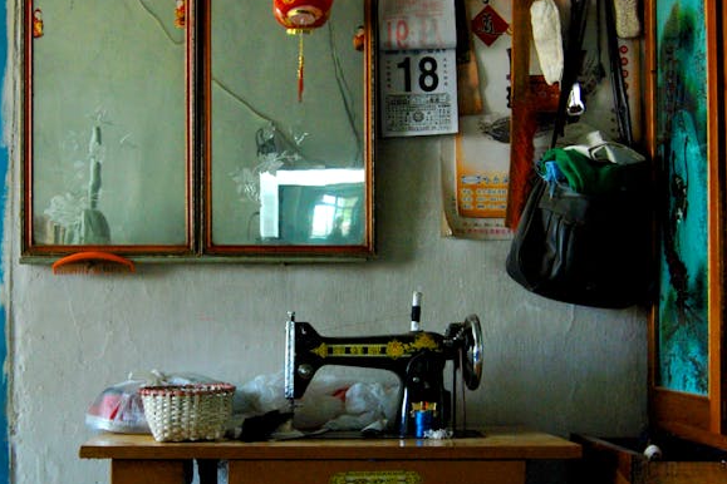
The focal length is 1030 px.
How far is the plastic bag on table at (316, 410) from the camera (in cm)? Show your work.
Edges: (235, 403), (400, 397)
Real span ≈ 39.2 cm
Span in pixels = √((400 - 235)² + (403 - 397)²) = 165 px
Depth = focal length · real span / span in pixels = 1030 · 39.2 / 165 = 244.7 cm
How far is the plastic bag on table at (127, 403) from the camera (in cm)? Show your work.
Edges: (86, 424), (211, 380)
Real span ≈ 30.6 cm
Span in pixels = √((211 - 86)² + (424 - 380)²) = 133 px
Depth = focal length · real span / span in pixels = 1030 · 30.6 / 133 = 237.0 cm
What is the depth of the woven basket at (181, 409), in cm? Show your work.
Edges: (143, 412), (233, 410)
Real span ≈ 18.7 cm
Span in pixels = √((233 - 143)² + (412 - 410)²) = 90 px
Depth = focal length · real span / span in pixels = 1030 · 18.7 / 90 = 214.0 cm
